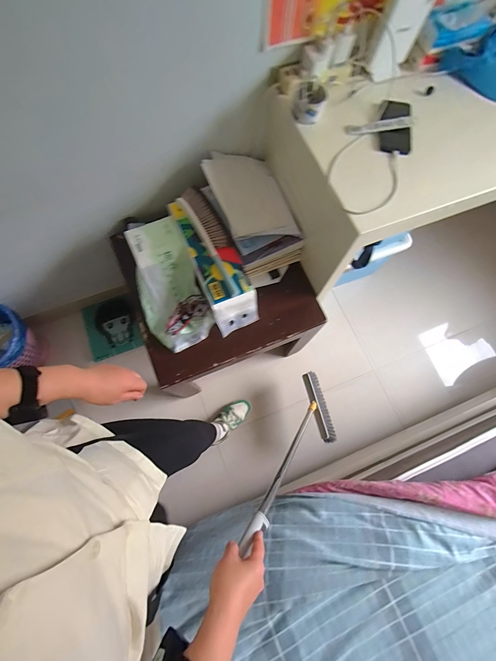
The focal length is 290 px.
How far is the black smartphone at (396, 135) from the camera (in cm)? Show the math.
Opposite edges: (390, 100), (390, 154)
True size across the line of sight ≈ 13.4 cm
Size in pixels = 154 - 100 = 54 px
Depth = focal length × true size / size in pixels = 290 × 13.4 / 54 = 72.0 cm
